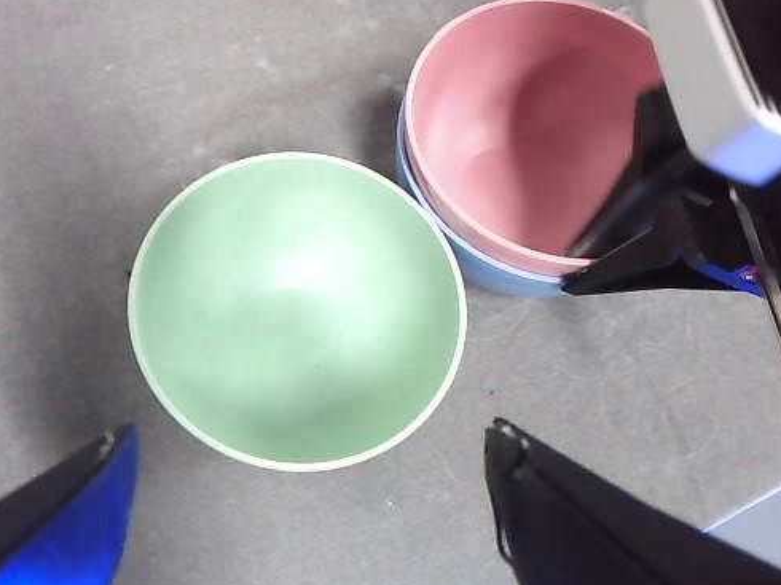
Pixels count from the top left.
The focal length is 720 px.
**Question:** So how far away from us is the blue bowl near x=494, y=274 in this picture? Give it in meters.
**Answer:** about 0.352 meters

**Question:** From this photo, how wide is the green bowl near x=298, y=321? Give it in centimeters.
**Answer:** about 14.8 centimeters

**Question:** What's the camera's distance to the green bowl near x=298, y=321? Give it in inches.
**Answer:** about 15.4 inches

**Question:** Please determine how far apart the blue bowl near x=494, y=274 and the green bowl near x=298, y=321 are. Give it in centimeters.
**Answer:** about 10.7 centimeters

